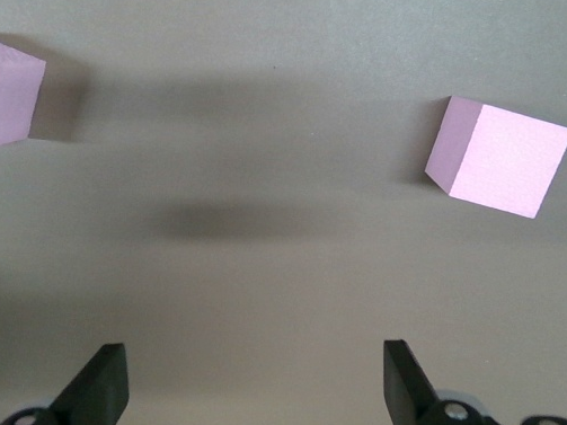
How far should the end effector advance along its axis to be level with the pink block at x=494, y=158, in m?
Answer:
0.106
Which way should I jog the tool to line it up with the pink block at x=494, y=158, left or right?
Answer:
right
